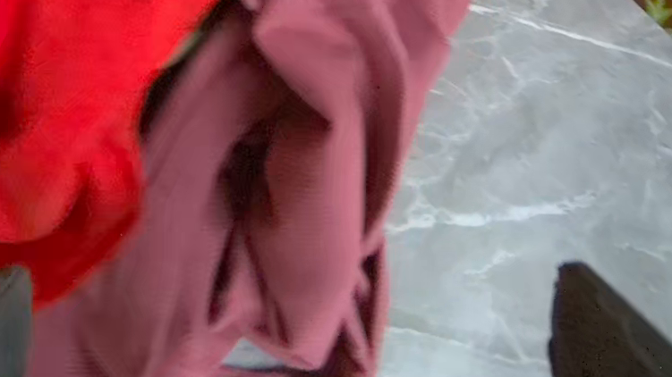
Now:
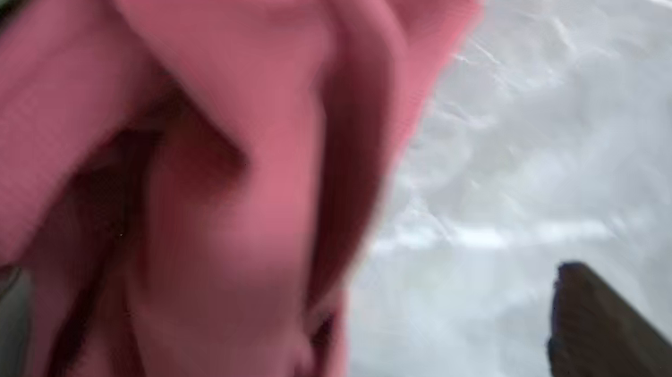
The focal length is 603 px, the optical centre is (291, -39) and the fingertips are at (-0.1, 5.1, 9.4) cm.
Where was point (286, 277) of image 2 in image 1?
[351, 220]
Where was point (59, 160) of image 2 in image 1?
[213, 157]
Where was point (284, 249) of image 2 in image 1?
[349, 202]
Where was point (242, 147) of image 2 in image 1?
[323, 132]
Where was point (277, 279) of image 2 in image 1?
[347, 219]
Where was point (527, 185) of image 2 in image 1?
[497, 181]
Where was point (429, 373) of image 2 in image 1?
[442, 315]
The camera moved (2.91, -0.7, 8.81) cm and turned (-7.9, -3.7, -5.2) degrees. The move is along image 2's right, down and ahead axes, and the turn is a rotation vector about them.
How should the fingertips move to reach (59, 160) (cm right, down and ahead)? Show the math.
In image 1: (213, 157)
Lens distortion: small
Corrected for the turn = (213, 157) rotated by (7.9, 3.7, 5.2) degrees = (241, 62)
Shift in x = 241 - 59 = 182 px
Pixels from centre = 241 - 291 = -50 px
Depth = (focal length * move right - pixels from centre * move ahead) / shift = (603 * 2.91 - (-50) * 8.81) / 182 = (1754.73 - (-440.5)) / 182 = 2195.23 / 182 = 12.1 cm
Right of the camera ≈ -4.6 cm
Down from the camera ≈ 3.7 cm
From the fingertips = (right, down, depth) - fingertips = (-4.6, 3.7, 12.1) - (-0.1, 5.1, 9.4) = (-4.5, -1.4, 2.7) cm
Is that point where the fingertips would close? no
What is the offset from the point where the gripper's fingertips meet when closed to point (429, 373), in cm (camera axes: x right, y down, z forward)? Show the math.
In image 1: (442, 315)
Lens distortion: small
Corrected for the turn = (442, 315) rotated by (7.9, 3.7, 5.2) degrees = (445, 229)
Shift in y = 229 - 373 = -144 px
Pixels from centre = 229 - (-39) = 268 px
Depth = (focal length * move down - pixels from centre * move ahead) / shift = (603 * (-0.7) - 268 * 8.81) / (-144) = (-422.1 - 2361.08) / (-144) = -2783.18 / (-144) = 19.3 cm
Right of the camera ≈ 4.4 cm
Down from the camera ≈ 12.4 cm
From the fingertips = (right, down, depth) - fingertips = (4.4, 12.4, 19.3) - (-0.1, 5.1, 9.4) = (4.5, 7.3, 9.9) cm
Is that point where the fingertips would close? no
